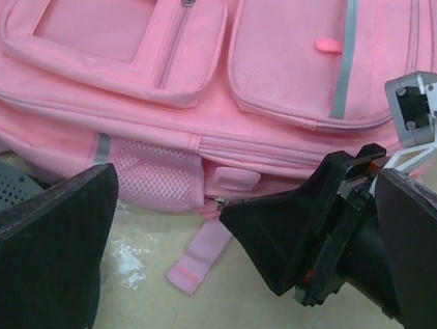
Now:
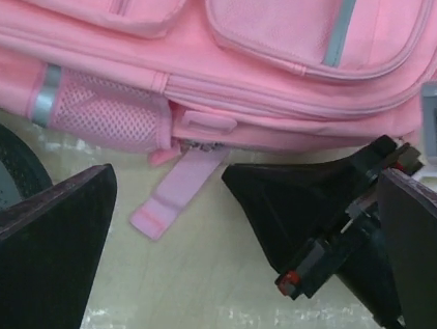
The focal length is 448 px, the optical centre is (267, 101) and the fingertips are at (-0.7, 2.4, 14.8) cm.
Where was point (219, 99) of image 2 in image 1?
[245, 153]
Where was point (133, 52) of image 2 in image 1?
[171, 119]
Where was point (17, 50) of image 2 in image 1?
[76, 123]
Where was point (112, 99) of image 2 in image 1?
[153, 163]
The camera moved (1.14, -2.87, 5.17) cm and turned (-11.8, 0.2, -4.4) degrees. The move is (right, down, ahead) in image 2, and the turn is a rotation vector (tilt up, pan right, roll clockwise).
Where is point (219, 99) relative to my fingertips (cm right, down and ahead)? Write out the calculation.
In image 1: (245, 153)
Lens distortion: small
Corrected for the turn = (245, 153) rotated by (11.8, -0.2, 4.4) degrees = (243, 59)
Parallax in y = 59 - 99 = -40 px
Pixels from centre = 59 - 101 = -42 px
Depth = (focal length * move down - pixels from centre * move ahead) / parallax = (448 * (-2.87) - (-42) * 5.17) / (-40) = (-1285.76 - (-217.14)) / (-40) = -1068.62 / (-40) = 26.7 cm
Right of the camera = (x - centre x) * depth / focal length = (219 - 267) * 26.7 / 448 = -2.9 cm
Down from the camera = (y - centre y) * depth / focal length = (99 - 101) * 26.7 / 448 = -0.1 cm
From the fingertips = (right, down, depth) - fingertips = (-2.9, -0.1, 26.7) - (-0.7, 2.4, 14.8) = (-2.2, -2.5, 11.9) cm
Would closing now pinch that exact spot? no
